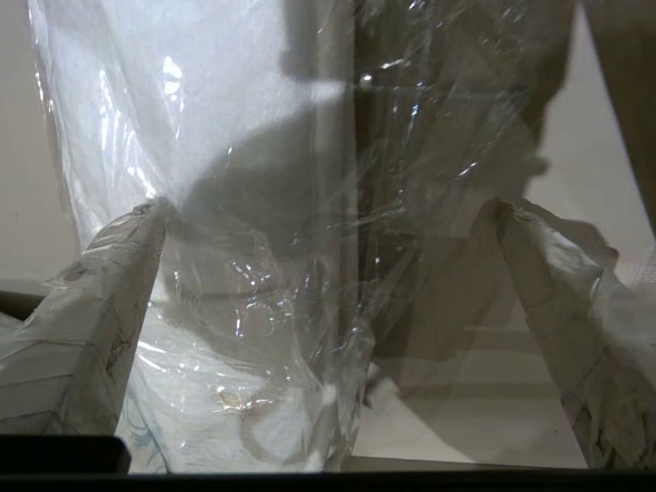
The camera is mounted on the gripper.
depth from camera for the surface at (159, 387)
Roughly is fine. The camera is 7 in from the surface at (159, 387).
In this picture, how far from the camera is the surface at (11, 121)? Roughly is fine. Maybe 6 in.
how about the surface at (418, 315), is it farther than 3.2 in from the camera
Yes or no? yes
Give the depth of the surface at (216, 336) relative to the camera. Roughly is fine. Somewhere near 6 in.
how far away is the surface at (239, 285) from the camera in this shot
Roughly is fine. The camera is 6 in from the surface at (239, 285).
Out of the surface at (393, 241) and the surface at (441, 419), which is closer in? the surface at (393, 241)
